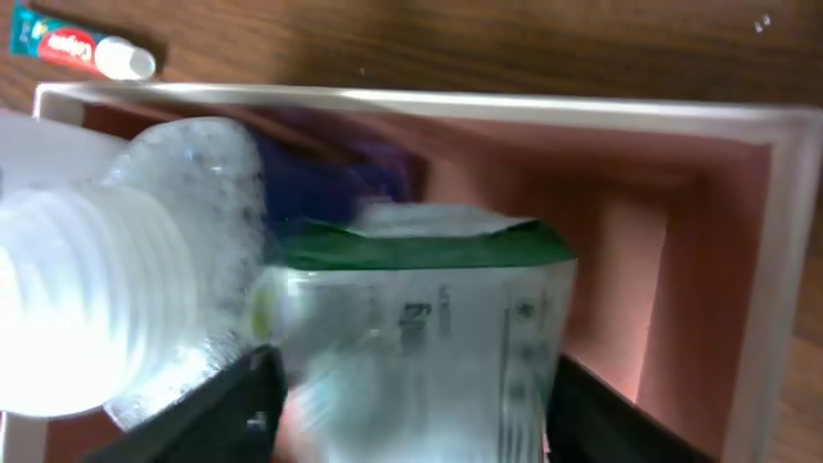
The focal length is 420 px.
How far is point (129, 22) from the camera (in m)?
0.250
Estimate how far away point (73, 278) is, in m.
0.069
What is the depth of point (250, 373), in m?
0.081
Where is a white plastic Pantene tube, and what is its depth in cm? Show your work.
Pixel: (98, 277)
Edges: (99, 187), (99, 404)
Apparent size = 404 - 187 = 217 px
Physical size ≈ 4.0 cm
Distance from the camera = focal length * physical size / apparent size = 420 * 4.0 / 217 = 7.7 cm
